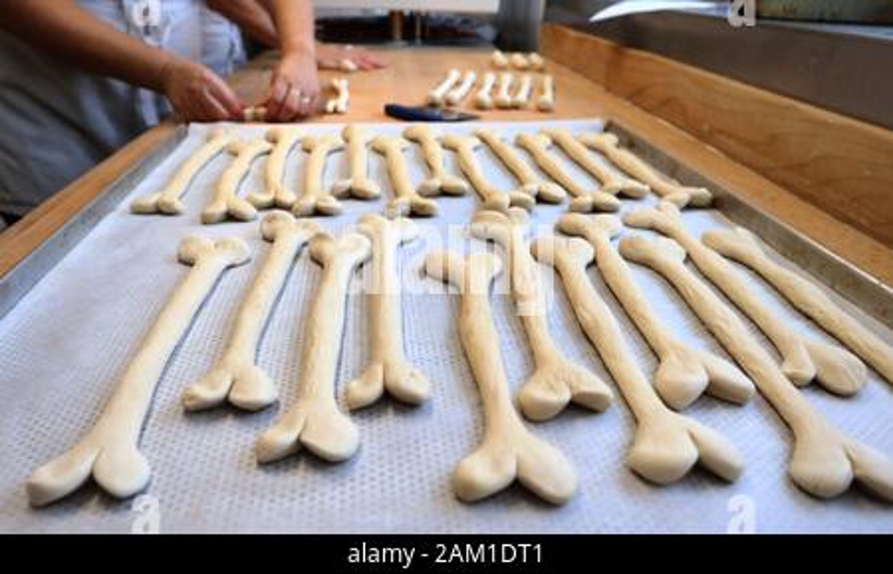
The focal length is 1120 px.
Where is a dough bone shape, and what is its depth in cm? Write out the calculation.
Position in the image: (137, 388)
Opposite edges: (42, 505), (225, 239)
Apparent size = sqrt((225 - 42)^2 + (505 - 239)^2) = 323 px
Actual size: about 16.0 cm
Distance = focal length * actual size / apparent size = 1120 * 16.0 / 323 = 55.5 cm
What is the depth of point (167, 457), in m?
0.545
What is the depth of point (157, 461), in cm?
54.3
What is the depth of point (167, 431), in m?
0.559
